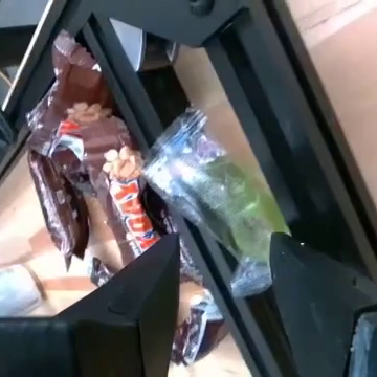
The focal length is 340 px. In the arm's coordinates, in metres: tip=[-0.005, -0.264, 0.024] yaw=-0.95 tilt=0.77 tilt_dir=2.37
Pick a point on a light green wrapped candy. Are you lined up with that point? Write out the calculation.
Light green wrapped candy: at (218, 199)
Spot straight below the gripper: (262, 223)
Offset right in the picture ≈ -0.017 m
Offset up in the picture ≈ 0.005 m
Picture right, in the arm's axes = (cos(yaw), sin(yaw)) = (cos(-0.95), sin(-0.95)) = (0.582, -0.813)
Picture up, in the arm's axes = (-sin(yaw), cos(yaw)) = (0.813, 0.582)
Move = offset right × picture right + offset up × picture up = -0.017 × (0.582, -0.813) + 0.005 × (0.813, 0.582) = (-0.006, 0.017) m
Target = tip + move = (-0.005, -0.264) + (-0.006, 0.017) = (-0.011, -0.247) m
Length of the move = √((-0.006)² + 0.017²) = 0.018 m
Lined up (within 0.02 m)? 0.018 < 0.02, so yes
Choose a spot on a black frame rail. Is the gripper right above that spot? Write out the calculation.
Black frame rail: at (131, 92)
Spot straight below the gripper: (262, 223)
Offset right in the picture ≈ -0.061 m
Offset up in the picture ≈ 0.037 m
Picture right, in the arm's axes = (cos(yaw), sin(yaw)) = (cos(-0.95), sin(-0.95)) = (0.582, -0.813)
Picture up, in the arm's axes = (-sin(yaw), cos(yaw)) = (0.813, 0.582)
Move = offset right × picture right + offset up × picture up = -0.061 × (0.582, -0.813) + 0.037 × (0.813, 0.582) = (-0.005, 0.071) m
Target = tip + move = (-0.005, -0.264) + (-0.005, 0.071) = (-0.010, -0.193) m
Length of the move = √((-0.005)² + 0.071²) = 0.071 m
Lined up (within 0.02 m)? 0.071 ≥ 0.02, so no
